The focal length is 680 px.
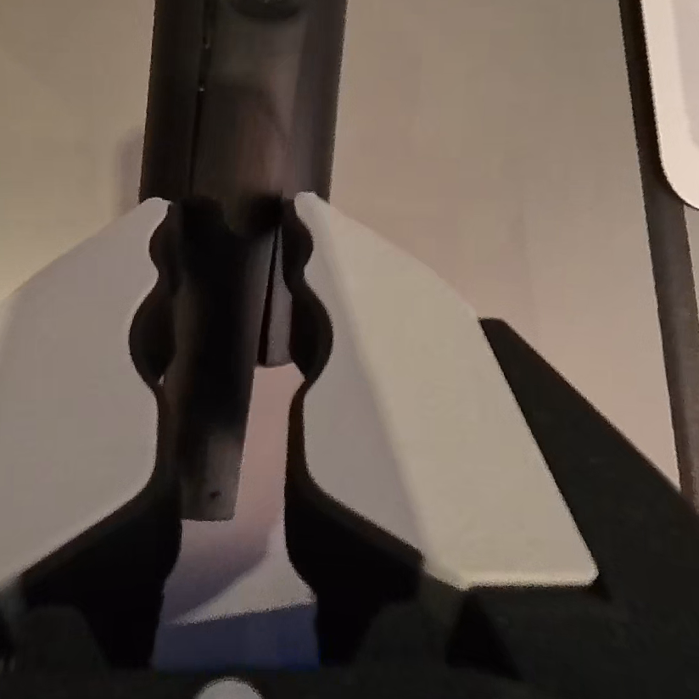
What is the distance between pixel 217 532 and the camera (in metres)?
0.288

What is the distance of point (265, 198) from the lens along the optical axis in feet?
0.456

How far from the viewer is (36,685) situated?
5.4 cm

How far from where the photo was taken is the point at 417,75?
31.0 cm

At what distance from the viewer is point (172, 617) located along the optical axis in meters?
0.283

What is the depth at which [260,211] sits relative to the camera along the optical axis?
5.49 inches

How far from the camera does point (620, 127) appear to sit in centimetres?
35.4

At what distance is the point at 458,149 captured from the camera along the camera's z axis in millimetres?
320
